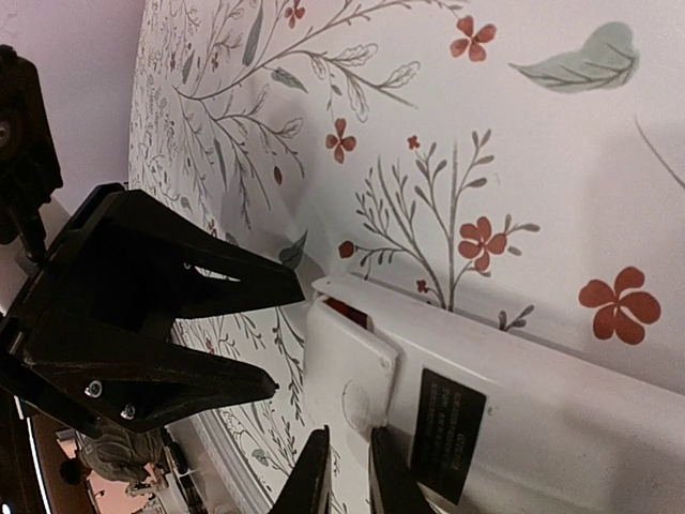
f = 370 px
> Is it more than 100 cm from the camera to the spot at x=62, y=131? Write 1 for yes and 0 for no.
0
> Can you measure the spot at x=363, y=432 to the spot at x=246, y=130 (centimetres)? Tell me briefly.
I get 14.0 cm.
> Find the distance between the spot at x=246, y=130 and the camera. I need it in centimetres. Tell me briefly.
Maybe 16.4 cm.
